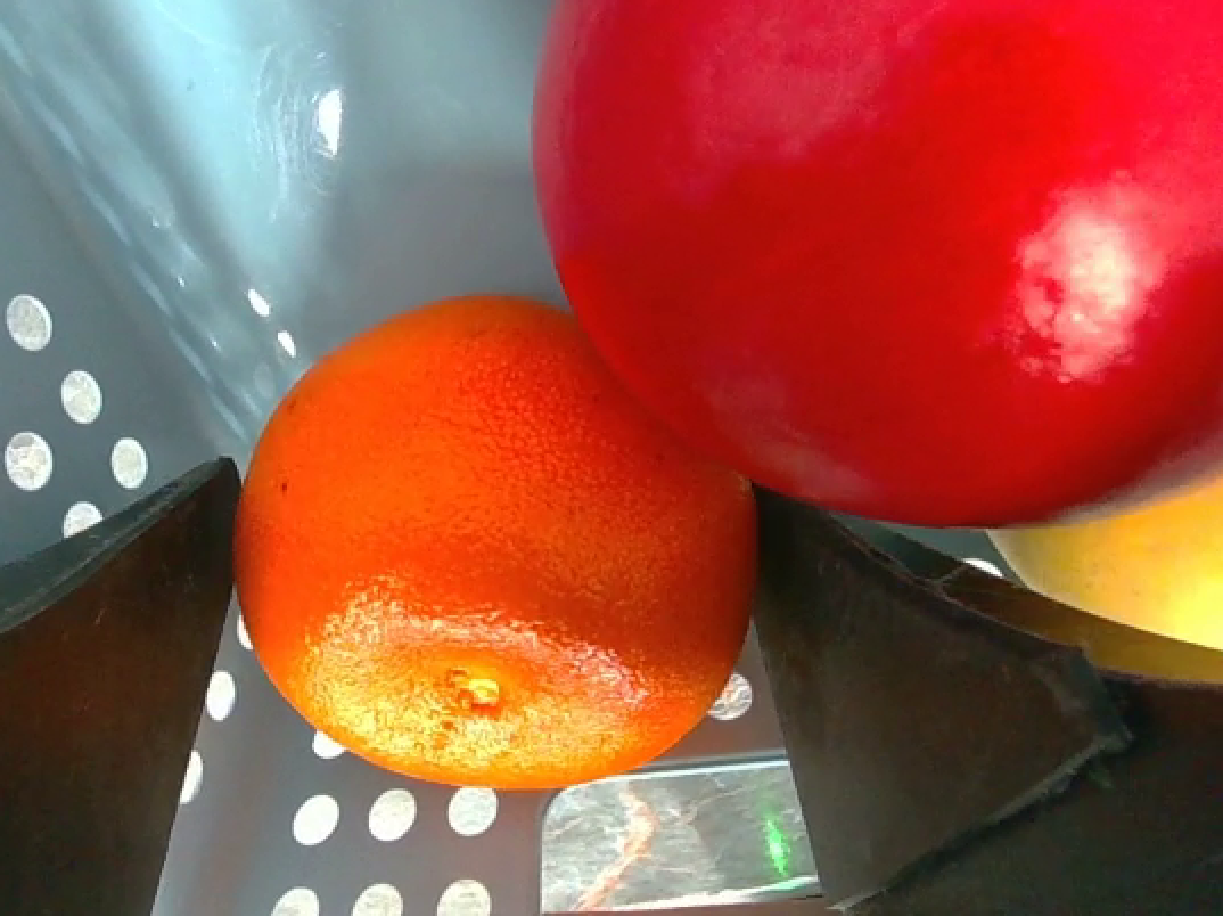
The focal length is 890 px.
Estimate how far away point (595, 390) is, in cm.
11.4
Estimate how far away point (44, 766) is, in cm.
8.3
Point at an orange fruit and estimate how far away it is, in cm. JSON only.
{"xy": [499, 575], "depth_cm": 10.8}
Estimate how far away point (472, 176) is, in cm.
14.0
